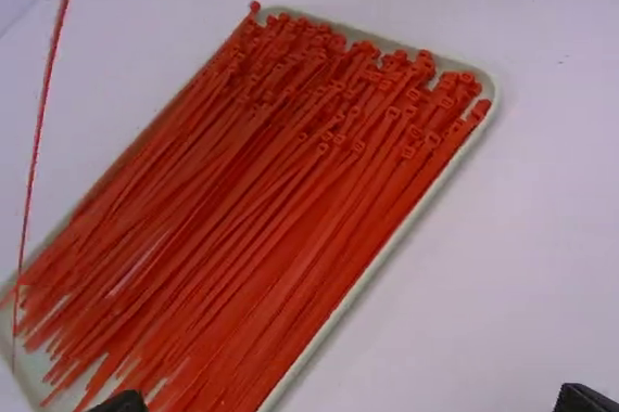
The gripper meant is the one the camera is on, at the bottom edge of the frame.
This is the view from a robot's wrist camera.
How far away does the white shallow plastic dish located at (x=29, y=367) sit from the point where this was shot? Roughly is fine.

~13 inches

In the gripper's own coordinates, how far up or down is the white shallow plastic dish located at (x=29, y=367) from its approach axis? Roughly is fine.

Down by 6 inches

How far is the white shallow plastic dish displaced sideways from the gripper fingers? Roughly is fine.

Left by 10 inches

